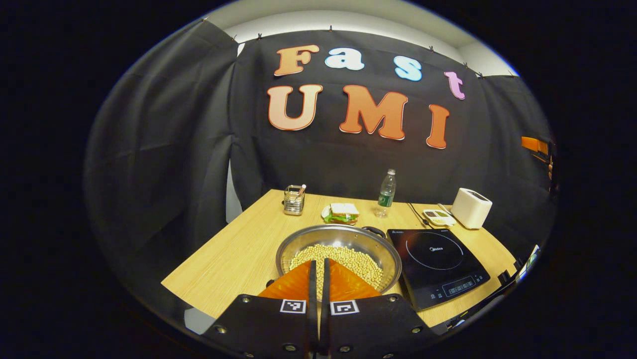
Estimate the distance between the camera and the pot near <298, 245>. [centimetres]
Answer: ~35.9 centimetres.
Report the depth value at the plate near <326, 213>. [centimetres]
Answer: ~62.2 centimetres.
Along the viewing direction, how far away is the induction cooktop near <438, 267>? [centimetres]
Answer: ~26.6 centimetres.
